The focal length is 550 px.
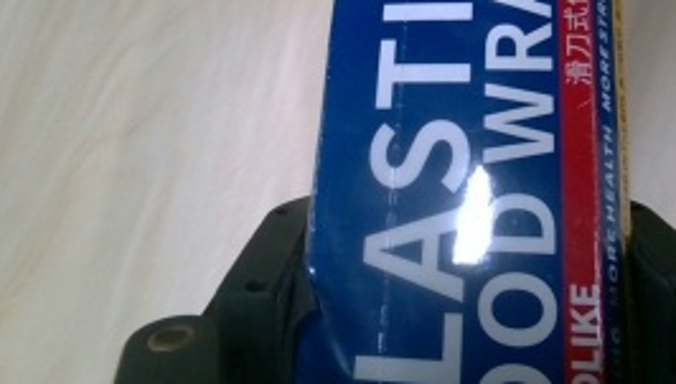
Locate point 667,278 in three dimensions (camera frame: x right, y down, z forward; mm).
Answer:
(45, 12, 70)

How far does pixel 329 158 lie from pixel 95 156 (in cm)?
15.9

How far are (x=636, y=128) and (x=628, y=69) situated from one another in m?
0.03

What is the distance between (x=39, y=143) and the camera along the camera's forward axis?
22.0cm

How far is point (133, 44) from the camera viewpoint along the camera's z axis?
8.86 inches

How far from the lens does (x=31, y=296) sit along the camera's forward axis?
0.695 ft

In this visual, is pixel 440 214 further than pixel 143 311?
No

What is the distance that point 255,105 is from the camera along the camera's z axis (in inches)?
8.72

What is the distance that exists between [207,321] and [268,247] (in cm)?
1.7

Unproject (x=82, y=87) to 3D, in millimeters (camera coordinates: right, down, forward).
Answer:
(-96, -40, 223)

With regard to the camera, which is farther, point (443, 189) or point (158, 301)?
point (158, 301)

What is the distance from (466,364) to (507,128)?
0.116ft

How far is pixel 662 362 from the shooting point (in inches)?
2.73

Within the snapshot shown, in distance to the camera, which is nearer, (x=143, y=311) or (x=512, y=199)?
(x=512, y=199)

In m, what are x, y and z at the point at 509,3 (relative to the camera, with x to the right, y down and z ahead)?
(0.028, -0.031, 0.088)

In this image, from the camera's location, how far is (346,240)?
0.273 ft

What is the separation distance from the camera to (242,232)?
8.45 inches

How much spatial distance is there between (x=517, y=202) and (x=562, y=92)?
19 mm

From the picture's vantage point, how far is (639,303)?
0.07 metres

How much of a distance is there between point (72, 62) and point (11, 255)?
75 mm

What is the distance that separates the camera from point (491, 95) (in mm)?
84
